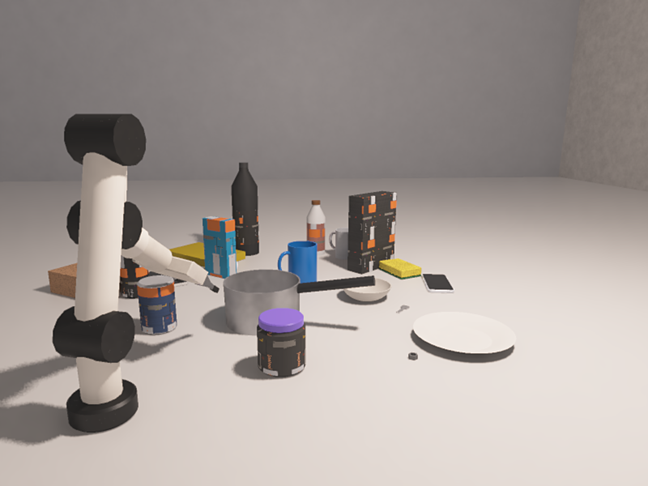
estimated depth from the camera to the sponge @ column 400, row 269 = 1.37 metres
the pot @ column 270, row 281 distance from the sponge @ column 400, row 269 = 0.42 metres
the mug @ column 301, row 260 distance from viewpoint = 1.29 metres
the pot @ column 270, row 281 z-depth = 1.13 metres
